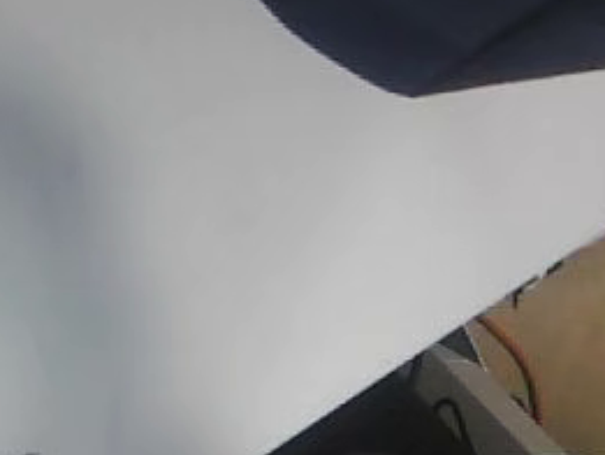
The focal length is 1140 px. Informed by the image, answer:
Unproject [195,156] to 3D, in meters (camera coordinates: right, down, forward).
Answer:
(-0.030, -0.020, 0.318)

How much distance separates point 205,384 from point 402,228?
75mm

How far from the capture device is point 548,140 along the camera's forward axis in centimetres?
36.3

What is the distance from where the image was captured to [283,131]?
1.074 ft

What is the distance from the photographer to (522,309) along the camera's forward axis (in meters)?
1.41

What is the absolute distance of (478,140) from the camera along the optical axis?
35.4 cm

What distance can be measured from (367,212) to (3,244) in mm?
108

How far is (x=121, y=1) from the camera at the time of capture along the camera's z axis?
302 mm

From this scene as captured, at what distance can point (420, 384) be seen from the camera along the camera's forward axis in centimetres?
96.7

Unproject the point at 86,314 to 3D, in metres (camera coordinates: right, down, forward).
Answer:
(-0.060, 0.024, 0.311)

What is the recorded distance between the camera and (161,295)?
0.32m

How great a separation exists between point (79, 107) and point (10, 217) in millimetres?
35

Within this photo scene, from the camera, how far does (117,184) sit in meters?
0.31

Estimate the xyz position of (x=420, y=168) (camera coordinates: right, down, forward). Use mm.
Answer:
(35, -18, 347)

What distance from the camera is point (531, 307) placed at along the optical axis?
1420 mm
